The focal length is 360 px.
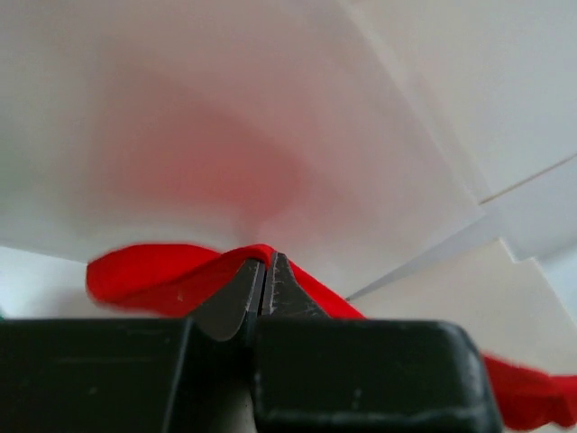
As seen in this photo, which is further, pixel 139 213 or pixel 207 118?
pixel 139 213

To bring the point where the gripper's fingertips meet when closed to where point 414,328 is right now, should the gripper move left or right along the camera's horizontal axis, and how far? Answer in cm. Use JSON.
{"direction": "right", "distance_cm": 1.8}

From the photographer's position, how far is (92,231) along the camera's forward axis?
0.559 m

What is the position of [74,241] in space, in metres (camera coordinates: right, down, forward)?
(-0.333, 0.034, 0.564)

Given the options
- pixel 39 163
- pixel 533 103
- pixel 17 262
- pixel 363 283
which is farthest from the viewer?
pixel 363 283

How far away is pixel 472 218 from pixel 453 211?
0.096 m

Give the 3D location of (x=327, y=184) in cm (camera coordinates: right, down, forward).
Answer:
(8.0, -6.1, 61.3)

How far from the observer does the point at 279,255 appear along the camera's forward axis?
0.446 feet

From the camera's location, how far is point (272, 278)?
0.109 meters

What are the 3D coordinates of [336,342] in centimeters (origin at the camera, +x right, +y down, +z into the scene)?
(0.5, 1.1, 3.3)

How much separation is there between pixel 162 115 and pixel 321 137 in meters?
0.223

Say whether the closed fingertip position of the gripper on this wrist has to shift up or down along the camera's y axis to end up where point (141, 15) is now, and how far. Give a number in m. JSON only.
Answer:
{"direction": "up", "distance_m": 0.210}

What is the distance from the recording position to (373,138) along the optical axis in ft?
1.811

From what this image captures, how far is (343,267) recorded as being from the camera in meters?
0.899

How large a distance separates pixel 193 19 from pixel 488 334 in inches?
34.90

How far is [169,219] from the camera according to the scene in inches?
23.01

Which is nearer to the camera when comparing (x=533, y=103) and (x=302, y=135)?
(x=302, y=135)

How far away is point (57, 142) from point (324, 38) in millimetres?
338

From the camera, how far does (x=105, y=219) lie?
0.547 meters

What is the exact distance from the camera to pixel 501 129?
0.631m

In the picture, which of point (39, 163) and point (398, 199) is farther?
point (398, 199)

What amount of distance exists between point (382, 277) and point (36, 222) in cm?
83.5

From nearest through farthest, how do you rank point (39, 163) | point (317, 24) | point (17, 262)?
point (317, 24), point (39, 163), point (17, 262)

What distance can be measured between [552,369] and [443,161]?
50.4 centimetres

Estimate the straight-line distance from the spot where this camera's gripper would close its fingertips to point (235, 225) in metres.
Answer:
0.498

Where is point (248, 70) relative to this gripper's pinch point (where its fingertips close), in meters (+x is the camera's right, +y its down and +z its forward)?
(-0.033, -0.188, 0.256)

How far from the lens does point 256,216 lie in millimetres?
635
